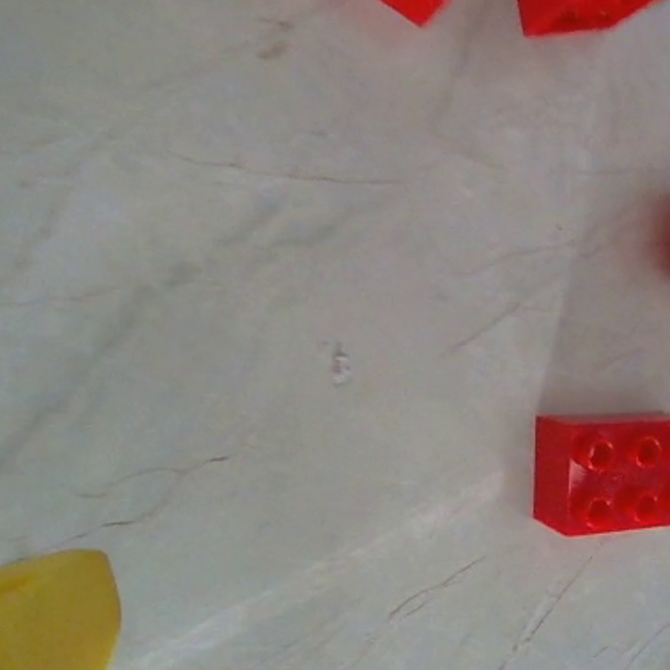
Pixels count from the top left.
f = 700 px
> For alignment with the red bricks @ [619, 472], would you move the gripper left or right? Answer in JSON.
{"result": "right"}
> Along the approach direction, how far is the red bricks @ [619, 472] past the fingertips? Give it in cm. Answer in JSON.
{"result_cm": 9.1}
